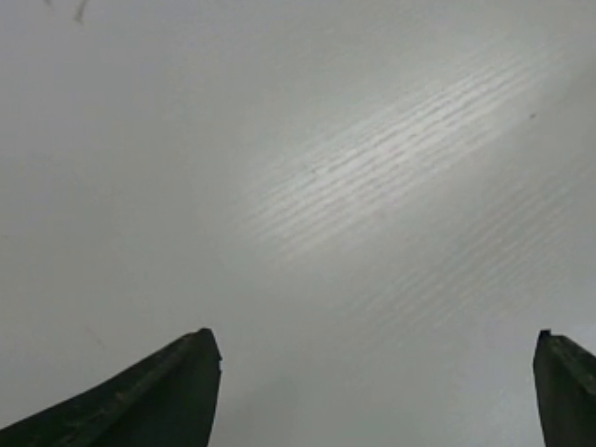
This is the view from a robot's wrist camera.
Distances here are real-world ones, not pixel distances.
The estimated distance from point x=11, y=112 to point x=553, y=18 is 10.4 inches.
The distance between the lens and point x=11, y=112 is 12.5 inches.
The estimated depth of point x=358, y=397 from the camera is 12.9 inches.
